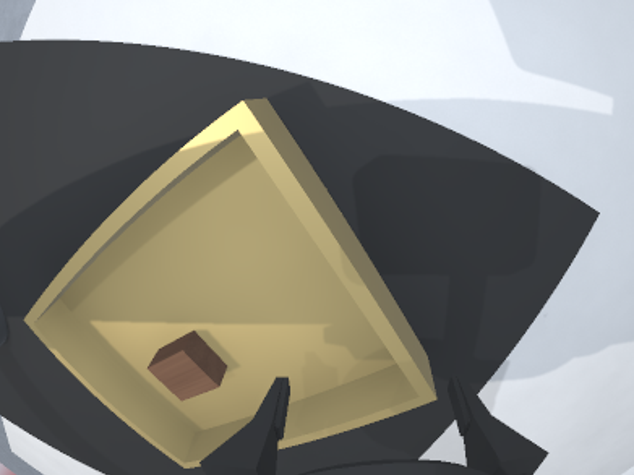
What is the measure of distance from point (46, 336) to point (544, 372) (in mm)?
267

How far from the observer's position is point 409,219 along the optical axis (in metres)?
0.127

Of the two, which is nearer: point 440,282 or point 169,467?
point 440,282

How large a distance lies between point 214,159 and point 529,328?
157 millimetres

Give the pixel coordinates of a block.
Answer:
(188, 367)

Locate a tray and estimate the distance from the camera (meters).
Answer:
(234, 297), 0.144 meters

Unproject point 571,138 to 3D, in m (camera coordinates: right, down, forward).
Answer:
(0.096, -0.042, 0.107)

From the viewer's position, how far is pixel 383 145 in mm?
117

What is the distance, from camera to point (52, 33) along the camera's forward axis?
4.14 inches

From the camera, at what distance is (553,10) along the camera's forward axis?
0.290 feet

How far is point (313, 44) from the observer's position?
106 mm

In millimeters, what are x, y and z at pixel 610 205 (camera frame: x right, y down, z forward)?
(126, -19, 114)

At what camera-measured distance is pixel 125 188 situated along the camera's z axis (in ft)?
0.432

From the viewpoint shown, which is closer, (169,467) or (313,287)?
(313,287)

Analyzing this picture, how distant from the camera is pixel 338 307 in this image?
142mm

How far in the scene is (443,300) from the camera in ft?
0.457

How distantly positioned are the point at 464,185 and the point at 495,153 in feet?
0.056

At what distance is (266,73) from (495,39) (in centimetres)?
8.0
